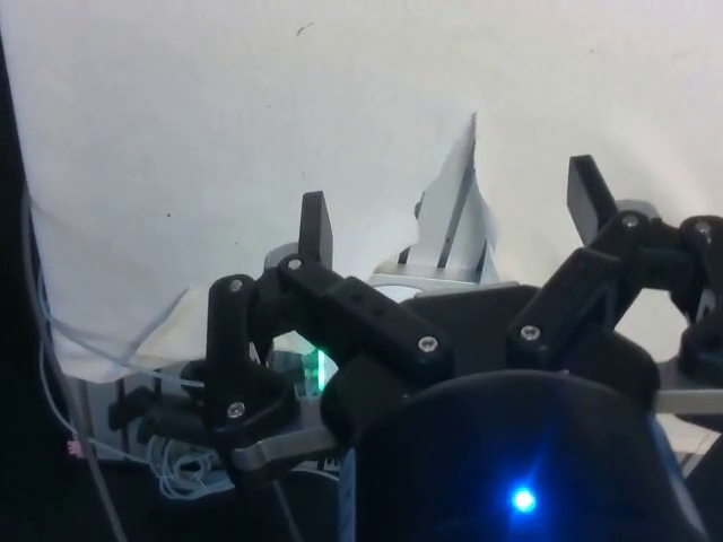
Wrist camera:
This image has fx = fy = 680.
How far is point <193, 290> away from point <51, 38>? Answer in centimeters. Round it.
Around 26 centimeters
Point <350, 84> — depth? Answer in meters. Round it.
Around 0.56 meters
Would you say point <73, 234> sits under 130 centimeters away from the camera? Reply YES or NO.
YES
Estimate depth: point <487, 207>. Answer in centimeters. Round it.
Around 61 centimeters
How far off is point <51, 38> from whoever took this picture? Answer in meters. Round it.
Around 0.52 meters
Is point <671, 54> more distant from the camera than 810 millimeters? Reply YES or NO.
NO
